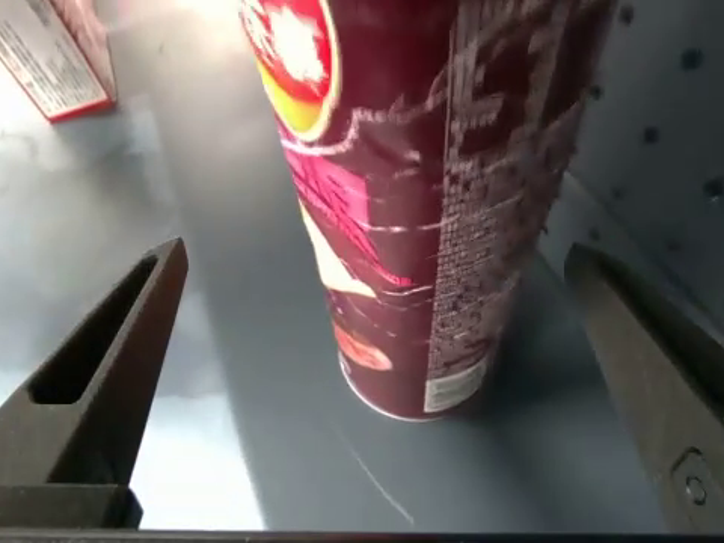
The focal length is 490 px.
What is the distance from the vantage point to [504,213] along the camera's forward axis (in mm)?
100

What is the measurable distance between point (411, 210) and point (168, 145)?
0.282 meters

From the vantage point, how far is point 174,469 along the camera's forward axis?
8.38 inches

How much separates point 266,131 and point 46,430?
0.285 meters

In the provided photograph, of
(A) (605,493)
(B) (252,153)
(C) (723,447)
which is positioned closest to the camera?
(C) (723,447)

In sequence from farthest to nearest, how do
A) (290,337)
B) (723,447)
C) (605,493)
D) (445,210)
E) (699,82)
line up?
(290,337) → (605,493) → (699,82) → (445,210) → (723,447)

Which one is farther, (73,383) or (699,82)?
(699,82)

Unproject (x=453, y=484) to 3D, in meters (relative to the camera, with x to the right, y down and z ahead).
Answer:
(0.038, 0.088, 0.206)

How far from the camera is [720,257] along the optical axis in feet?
0.486

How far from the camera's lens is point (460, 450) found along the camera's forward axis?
0.699 feet

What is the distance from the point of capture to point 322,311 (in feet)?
0.814

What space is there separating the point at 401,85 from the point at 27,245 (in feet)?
0.970

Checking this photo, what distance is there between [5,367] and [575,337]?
0.920 feet

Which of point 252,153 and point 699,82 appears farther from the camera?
point 252,153

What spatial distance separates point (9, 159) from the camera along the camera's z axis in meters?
0.331

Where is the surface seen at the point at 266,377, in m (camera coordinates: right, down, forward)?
(-0.045, 0.050, 0.233)

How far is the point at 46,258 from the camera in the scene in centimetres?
28.0

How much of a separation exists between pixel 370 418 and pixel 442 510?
0.047m

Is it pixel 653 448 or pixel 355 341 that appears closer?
pixel 653 448

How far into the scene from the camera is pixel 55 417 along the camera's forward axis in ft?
0.231

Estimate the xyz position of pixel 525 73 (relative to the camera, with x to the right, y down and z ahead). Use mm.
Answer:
(24, -29, 73)

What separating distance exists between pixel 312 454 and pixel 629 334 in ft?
0.508

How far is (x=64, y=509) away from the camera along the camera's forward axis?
2.31 inches
